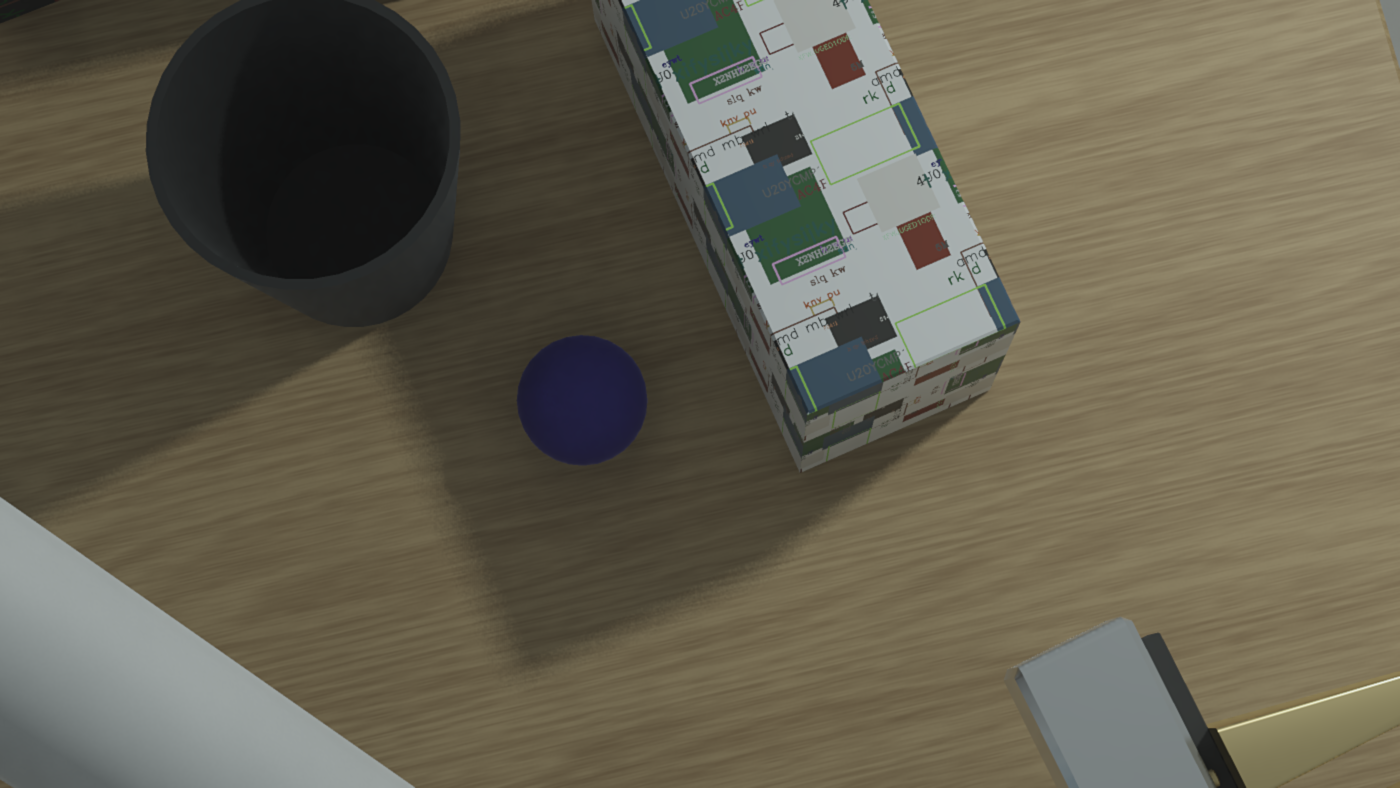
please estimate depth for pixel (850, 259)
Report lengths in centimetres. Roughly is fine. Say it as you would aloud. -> Seventy-seven centimetres
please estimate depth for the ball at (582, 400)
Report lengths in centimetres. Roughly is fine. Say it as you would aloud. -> Eighty-three centimetres
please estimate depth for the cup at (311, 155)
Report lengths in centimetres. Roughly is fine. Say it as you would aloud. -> Eighty-eight centimetres
